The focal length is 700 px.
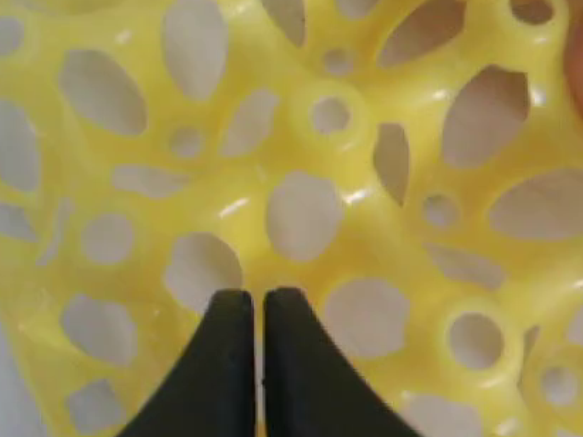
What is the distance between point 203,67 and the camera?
0.598 ft

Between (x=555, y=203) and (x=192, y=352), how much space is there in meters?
0.114

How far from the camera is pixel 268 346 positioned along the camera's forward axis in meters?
0.104

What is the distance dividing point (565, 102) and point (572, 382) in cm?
6.6

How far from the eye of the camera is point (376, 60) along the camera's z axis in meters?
0.177

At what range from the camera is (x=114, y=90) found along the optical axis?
18.0 cm

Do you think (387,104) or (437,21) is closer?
(387,104)

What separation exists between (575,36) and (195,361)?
4.20 inches

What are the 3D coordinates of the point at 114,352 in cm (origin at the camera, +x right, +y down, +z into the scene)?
(-4.3, 3.2, 17.2)

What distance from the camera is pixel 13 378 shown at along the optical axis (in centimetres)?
17.1

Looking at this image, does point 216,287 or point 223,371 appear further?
point 216,287

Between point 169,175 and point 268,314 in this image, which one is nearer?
point 268,314

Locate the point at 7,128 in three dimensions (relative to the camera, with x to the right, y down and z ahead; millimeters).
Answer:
(-74, -23, 177)

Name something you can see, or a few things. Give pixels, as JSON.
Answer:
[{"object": "tray", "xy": [223, 48]}]

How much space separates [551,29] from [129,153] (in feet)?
0.330

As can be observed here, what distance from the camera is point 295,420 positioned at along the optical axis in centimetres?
8.1

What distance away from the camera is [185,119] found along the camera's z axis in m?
0.174

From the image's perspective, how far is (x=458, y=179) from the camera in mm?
171
